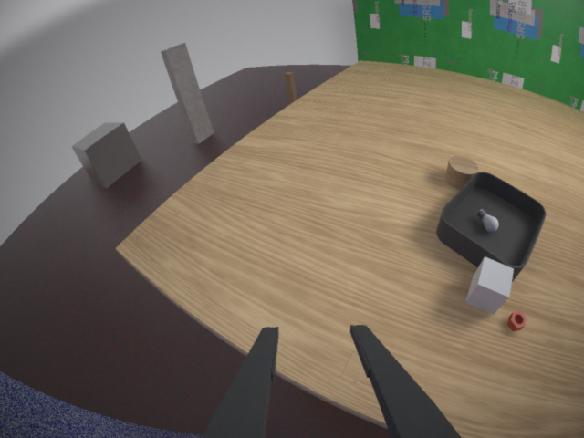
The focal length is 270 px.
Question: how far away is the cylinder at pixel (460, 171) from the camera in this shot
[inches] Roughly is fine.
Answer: 14

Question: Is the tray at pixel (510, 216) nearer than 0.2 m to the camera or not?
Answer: no

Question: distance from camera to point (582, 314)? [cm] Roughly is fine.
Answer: 18

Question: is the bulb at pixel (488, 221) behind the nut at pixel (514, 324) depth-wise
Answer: yes

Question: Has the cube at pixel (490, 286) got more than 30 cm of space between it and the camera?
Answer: no

